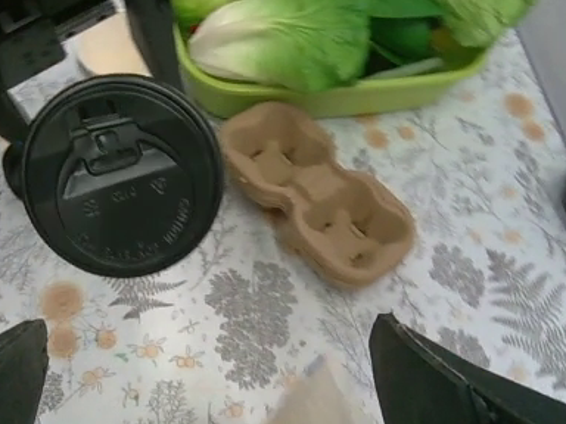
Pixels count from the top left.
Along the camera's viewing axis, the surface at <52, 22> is 28 cm out.
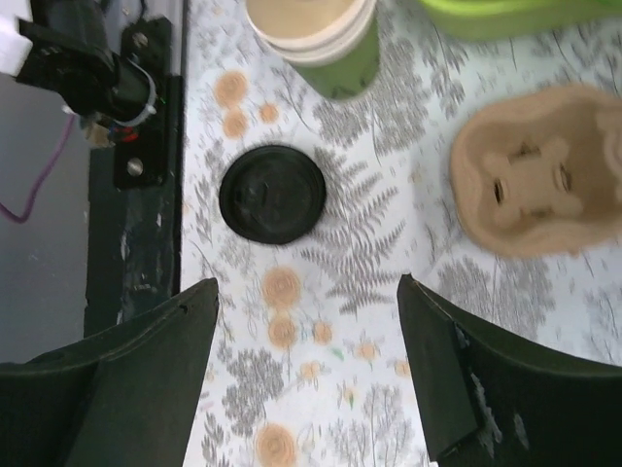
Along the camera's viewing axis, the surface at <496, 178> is 29 cm out.
